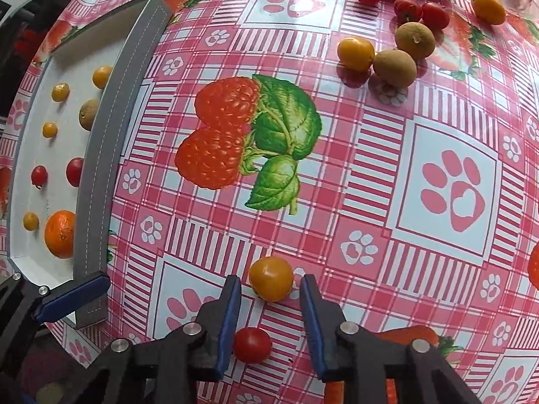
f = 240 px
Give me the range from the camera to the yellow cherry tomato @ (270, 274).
11.3 centimeters

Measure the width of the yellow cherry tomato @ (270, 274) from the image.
2.2 centimeters

